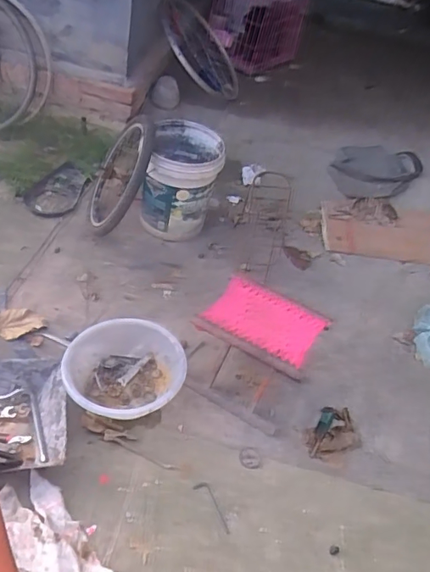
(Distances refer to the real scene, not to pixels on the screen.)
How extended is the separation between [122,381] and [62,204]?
893 millimetres

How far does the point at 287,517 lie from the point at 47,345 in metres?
0.851

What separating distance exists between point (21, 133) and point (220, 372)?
5.063 ft

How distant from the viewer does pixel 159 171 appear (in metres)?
1.659

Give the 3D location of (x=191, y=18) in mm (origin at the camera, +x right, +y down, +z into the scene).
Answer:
(-115, -1280, 2332)

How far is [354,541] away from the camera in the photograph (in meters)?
1.225

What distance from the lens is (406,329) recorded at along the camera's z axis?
166.3 cm

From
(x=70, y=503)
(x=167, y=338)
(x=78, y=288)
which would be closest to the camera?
(x=70, y=503)

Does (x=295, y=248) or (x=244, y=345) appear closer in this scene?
(x=244, y=345)

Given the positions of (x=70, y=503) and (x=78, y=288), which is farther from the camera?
(x=78, y=288)

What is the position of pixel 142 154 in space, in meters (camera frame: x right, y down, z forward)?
(-0.252, -0.458, 1.692)

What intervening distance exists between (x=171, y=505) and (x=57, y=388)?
1.418 ft

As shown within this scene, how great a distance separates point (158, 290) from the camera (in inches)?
66.45

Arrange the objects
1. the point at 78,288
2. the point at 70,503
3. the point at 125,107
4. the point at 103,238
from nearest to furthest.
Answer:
the point at 70,503, the point at 78,288, the point at 103,238, the point at 125,107

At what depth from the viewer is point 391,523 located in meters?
1.267

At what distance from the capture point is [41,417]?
1284 millimetres

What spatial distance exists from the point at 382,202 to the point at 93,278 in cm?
116.5

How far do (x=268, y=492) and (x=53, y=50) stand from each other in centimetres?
193.9

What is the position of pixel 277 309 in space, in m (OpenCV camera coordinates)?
(0.169, 0.065, 1.342)

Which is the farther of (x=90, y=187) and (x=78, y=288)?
(x=90, y=187)

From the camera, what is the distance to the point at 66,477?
1.242 meters

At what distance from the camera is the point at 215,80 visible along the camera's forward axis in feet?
7.411

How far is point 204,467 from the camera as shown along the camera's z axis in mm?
1300
